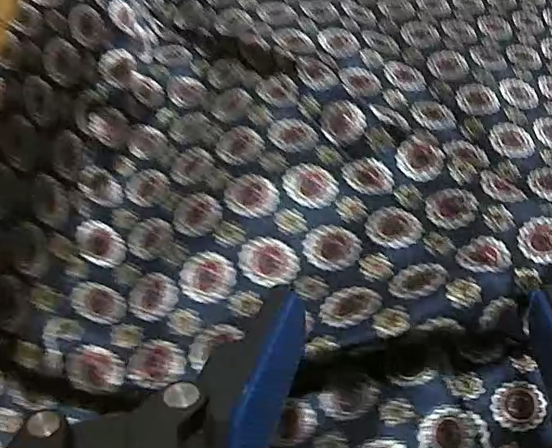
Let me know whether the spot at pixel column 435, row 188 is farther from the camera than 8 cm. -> Yes.
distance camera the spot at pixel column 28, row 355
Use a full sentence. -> The range from the camera to the spot at pixel column 28, row 355 is 14.7 cm.
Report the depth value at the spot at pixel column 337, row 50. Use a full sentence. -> Looking through the camera, the spot at pixel column 337, row 50 is about 20.2 cm away.
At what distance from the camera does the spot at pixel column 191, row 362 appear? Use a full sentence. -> Along the camera's viewing axis, the spot at pixel column 191, row 362 is 14.4 cm out.
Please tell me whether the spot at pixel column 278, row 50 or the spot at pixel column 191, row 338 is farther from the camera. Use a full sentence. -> When the spot at pixel column 278, row 50 and the spot at pixel column 191, row 338 are compared by camera distance, the farther is the spot at pixel column 278, row 50.
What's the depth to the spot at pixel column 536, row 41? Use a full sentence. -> The z-distance from the camera to the spot at pixel column 536, row 41 is 18.9 cm.
